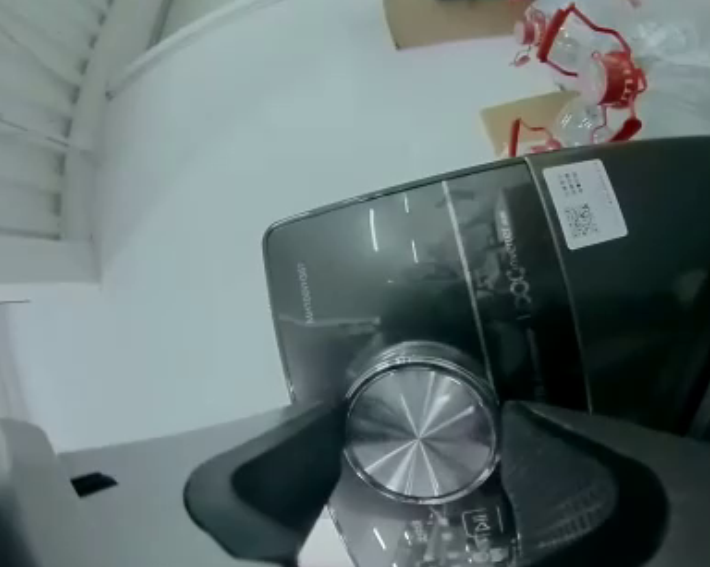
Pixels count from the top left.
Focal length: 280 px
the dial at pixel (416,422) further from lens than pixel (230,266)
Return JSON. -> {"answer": false}
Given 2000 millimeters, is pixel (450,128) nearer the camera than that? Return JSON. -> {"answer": true}
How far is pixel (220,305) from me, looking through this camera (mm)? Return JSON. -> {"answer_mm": 1180}
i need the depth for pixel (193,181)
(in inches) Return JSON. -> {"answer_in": 48.1}
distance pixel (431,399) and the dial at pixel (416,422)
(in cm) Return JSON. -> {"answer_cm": 1.0}
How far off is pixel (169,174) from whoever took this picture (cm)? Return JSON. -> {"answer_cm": 126.8}
